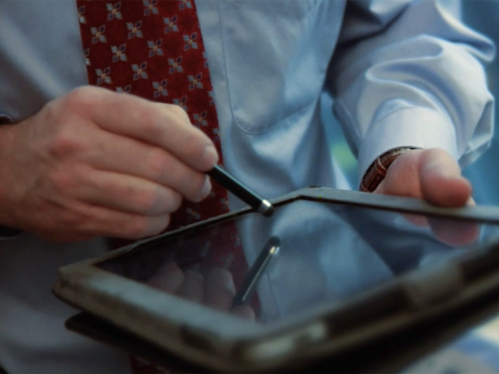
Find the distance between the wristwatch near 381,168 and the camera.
28.1 inches

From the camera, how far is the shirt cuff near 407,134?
29.6 inches

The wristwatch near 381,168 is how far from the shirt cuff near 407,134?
2.2 inches

